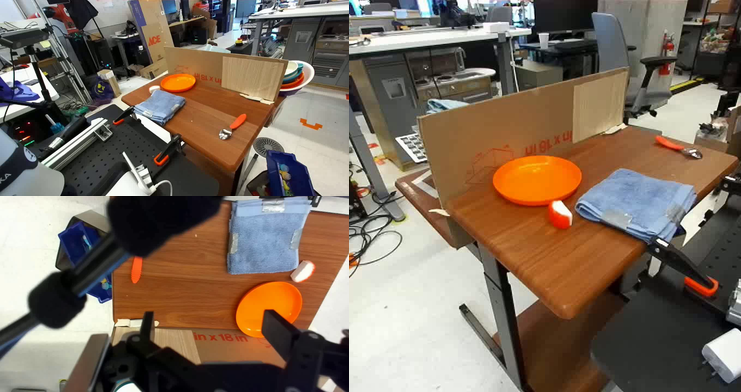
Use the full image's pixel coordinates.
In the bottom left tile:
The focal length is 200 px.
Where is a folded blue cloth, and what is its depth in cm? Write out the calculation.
Pixel: (262, 245)
Edges: (229, 237), (301, 234)
Size in the image = √((301 − 229)² + (237 − 234)²) = 72 px
True size ≈ 17.4 cm
Depth = focal length × true size ÷ size in the image = 200 × 17.4 ÷ 72 = 48.3 cm
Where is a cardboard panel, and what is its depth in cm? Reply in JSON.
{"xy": [234, 348], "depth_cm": 56.2}
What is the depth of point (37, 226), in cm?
83.1
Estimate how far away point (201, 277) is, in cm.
51.7
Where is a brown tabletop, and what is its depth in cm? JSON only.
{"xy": [196, 302], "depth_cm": 55.2}
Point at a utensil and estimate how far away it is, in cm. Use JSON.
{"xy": [137, 269], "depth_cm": 48.9}
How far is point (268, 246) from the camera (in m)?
0.48
